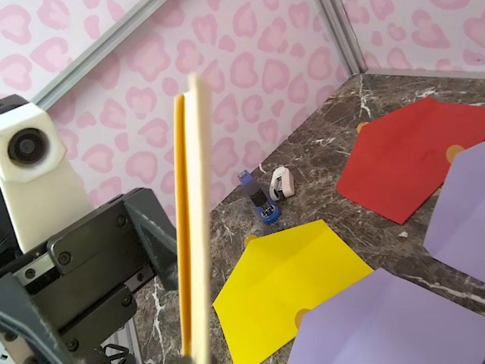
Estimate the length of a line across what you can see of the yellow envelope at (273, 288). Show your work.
Physical span ≈ 21.9 cm
Opposite edges: (223, 330), (337, 235)
Span in the image = √((337 - 223)² + (330 - 235)²) = 148 px
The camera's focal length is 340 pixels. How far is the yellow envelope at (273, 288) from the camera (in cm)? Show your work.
Distance from the camera = focal length × physical span / span in the image = 340 × 21.9 / 148 = 50.3 cm
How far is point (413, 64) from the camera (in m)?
0.682
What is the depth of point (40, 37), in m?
0.613
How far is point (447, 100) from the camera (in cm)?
55.6
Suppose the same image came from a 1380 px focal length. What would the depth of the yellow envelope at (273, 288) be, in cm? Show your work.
Distance from the camera = focal length × physical span / span in the image = 1380 × 21.9 / 148 = 204.2 cm
